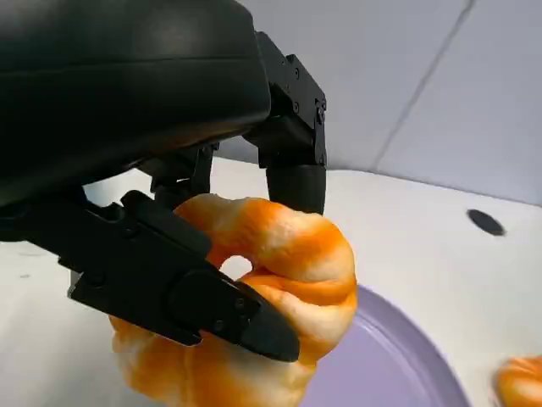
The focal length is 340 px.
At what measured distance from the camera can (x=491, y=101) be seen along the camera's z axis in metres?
0.42

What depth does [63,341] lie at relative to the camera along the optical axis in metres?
0.21

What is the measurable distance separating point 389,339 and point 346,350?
43 mm

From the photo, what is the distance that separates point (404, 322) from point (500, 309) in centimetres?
15.1

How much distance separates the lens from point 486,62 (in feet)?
1.27

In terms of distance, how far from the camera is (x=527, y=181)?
516mm

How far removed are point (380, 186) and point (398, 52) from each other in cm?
18.3

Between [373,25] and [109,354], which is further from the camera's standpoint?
[373,25]

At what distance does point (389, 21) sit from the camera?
0.35 m

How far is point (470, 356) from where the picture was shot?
298mm

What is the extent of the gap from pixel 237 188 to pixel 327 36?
0.642 feet

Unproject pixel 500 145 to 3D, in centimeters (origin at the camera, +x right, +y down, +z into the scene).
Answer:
(31.7, -8.4, 46.7)

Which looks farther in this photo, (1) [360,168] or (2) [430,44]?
(1) [360,168]

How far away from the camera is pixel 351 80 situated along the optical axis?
0.40m

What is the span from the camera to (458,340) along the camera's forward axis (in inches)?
12.11

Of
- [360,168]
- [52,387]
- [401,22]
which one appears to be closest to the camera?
[52,387]

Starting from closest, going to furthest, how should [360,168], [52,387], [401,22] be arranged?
[52,387] < [401,22] < [360,168]

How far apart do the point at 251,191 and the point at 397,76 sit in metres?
0.22

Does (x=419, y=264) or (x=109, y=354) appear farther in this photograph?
(x=419, y=264)

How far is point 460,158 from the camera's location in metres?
0.49

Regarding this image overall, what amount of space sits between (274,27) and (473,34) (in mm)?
222

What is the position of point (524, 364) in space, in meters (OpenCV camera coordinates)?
(0.224, 0.144, 0.297)

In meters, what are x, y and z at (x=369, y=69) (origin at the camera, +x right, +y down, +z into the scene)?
(0.111, -0.159, 0.391)
